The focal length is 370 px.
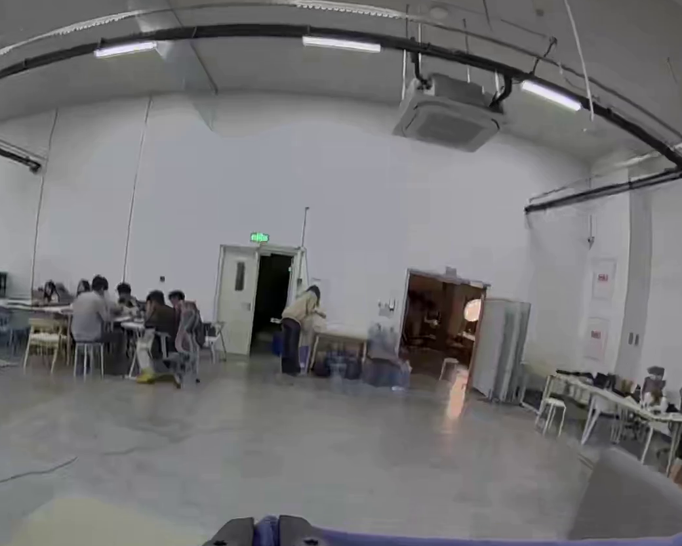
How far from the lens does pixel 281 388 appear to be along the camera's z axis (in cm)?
501.0

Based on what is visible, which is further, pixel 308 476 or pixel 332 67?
pixel 332 67

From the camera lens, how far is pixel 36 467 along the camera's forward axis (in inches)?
64.16

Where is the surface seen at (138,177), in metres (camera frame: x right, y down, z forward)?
(-3.971, -2.140, 6.799)

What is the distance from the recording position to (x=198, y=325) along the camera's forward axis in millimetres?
4616

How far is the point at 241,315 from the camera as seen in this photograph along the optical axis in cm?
692.2

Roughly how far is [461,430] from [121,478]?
3943mm

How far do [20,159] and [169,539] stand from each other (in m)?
8.713

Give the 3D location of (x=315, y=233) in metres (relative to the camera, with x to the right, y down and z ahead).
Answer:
(-0.457, -0.737, 7.046)

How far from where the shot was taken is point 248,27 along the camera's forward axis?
2.977 m

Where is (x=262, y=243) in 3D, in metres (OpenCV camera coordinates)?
(-1.445, -0.582, 6.939)

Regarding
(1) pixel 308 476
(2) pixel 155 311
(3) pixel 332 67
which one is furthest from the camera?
(3) pixel 332 67

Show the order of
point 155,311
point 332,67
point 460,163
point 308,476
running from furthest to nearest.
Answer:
point 460,163, point 332,67, point 155,311, point 308,476

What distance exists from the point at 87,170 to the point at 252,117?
3707 mm

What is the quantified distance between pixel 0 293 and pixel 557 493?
10.608 meters

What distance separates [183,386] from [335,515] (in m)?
2.997

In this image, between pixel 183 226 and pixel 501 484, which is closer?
pixel 501 484

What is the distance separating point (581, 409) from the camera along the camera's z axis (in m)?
6.450

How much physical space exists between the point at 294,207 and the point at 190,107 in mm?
3101

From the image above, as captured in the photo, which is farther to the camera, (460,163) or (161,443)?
(460,163)

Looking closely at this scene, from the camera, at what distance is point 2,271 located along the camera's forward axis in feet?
20.808

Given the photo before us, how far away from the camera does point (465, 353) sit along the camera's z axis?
7978 mm

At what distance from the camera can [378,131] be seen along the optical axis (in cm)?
727.1
